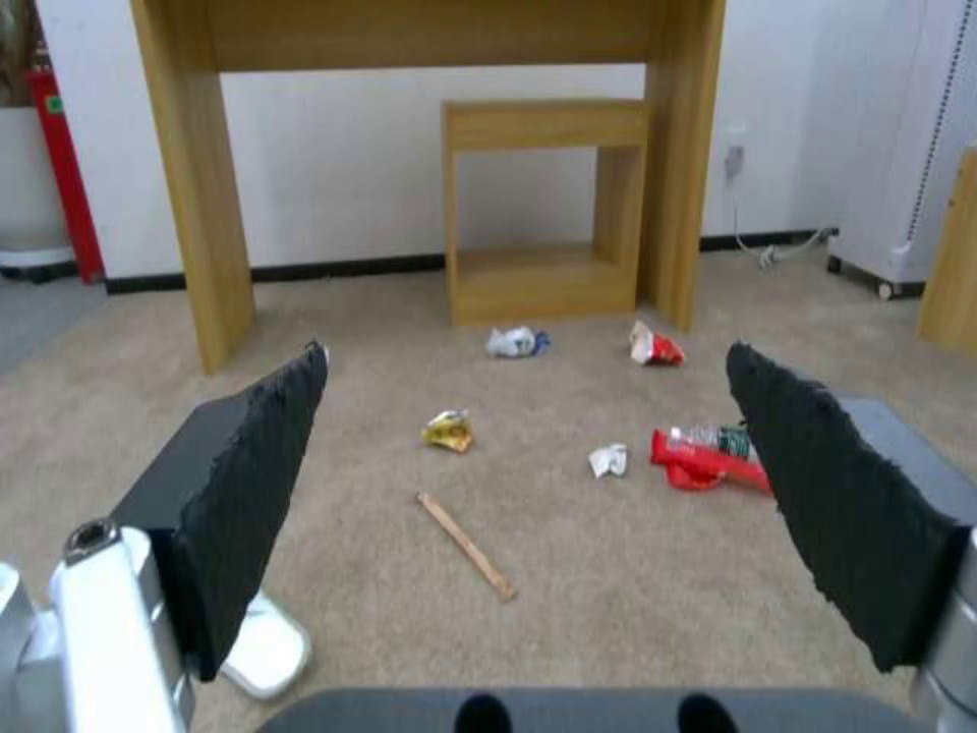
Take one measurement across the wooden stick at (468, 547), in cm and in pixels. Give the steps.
Physical size ≈ 23.1 cm
Edges: (420, 492), (511, 597)
Size in pixels = √((511 - 420)² + (597 - 492)²) = 139 px
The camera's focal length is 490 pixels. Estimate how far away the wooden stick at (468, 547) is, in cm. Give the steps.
Distance = focal length × physical size / size in pixels = 490 × 23.1 / 139 = 81.4 cm
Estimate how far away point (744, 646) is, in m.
0.641
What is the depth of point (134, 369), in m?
1.306
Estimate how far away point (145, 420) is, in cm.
109.9
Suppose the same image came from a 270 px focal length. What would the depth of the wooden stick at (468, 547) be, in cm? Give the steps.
Distance = focal length × physical size / size in pixels = 270 × 23.1 / 139 = 44.9 cm
